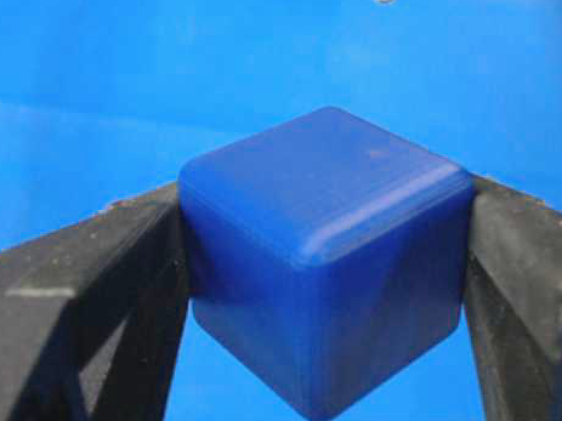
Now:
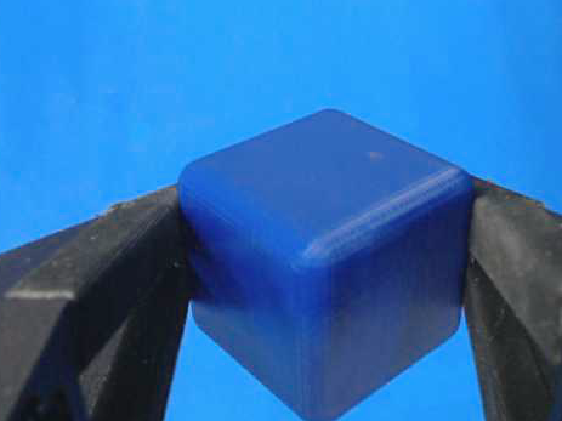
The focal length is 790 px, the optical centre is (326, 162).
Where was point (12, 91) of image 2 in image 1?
hidden
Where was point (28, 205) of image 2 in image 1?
out of view
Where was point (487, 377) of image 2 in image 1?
on the gripper
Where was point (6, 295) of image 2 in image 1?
on the gripper
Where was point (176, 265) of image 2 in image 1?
on the gripper
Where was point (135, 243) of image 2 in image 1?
on the gripper
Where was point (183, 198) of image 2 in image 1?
on the gripper
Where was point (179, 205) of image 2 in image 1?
on the gripper
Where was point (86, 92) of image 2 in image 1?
hidden
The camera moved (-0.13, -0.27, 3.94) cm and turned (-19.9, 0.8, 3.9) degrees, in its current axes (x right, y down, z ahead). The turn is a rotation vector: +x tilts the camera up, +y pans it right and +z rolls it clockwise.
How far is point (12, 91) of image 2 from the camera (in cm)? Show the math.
In image 1: hidden, so can't triangulate
Depth ≈ 40.4 cm
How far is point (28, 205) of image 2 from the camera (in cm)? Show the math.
In image 1: out of view, so can't triangulate
Depth ≈ 38.6 cm
